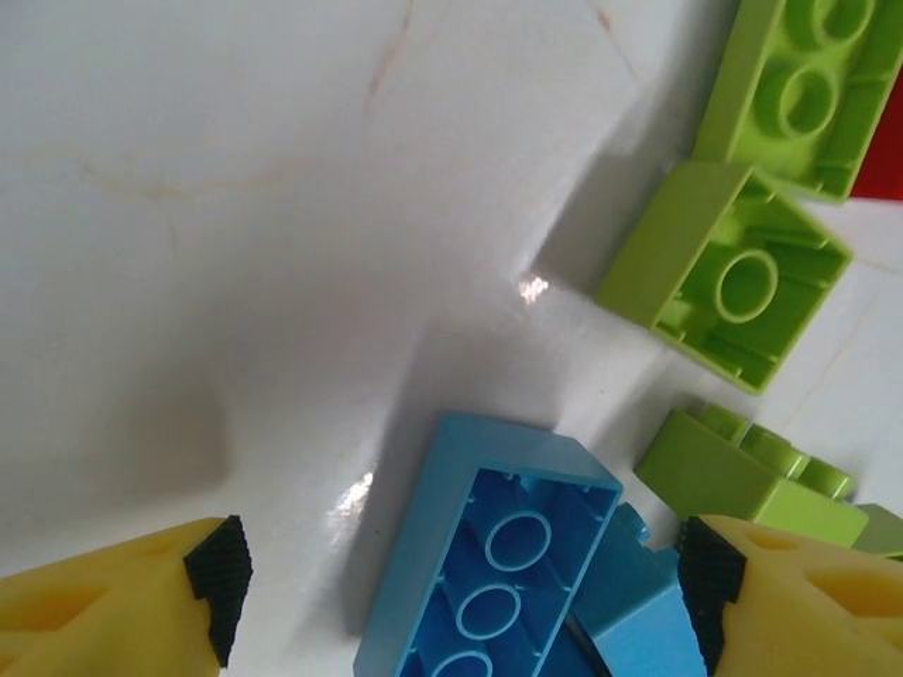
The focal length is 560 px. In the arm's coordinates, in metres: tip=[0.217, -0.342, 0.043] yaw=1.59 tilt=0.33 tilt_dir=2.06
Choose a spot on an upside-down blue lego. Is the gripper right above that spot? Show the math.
Upside-down blue lego: at (494, 563)
Where the gripper would land: (451, 522)
Offset right in the picture ≈ 0.008 m
Offset up in the picture ≈ -0.008 m
Picture right, in the arm's axes = (cos(yaw), sin(yaw)) = (cos(1.59), sin(1.59)) = (-0.019, 1.000)
Picture up, in the arm's axes = (-sin(yaw), cos(yaw)) = (-1.000, -0.019)
Move = offset right · picture right + offset up · picture up = 0.008 · (-0.019, 1.000) + (-0.008) · (-1.000, -0.019) = (0.008, 0.008) m
Goal = tip + move = (0.217, -0.342) + (0.008, 0.008) = (0.225, -0.334) m
Distance to move = √(0.008² + 0.008²) = 0.011 m
Lined up (within 0.02 m)? 0.011 < 0.02, so yes
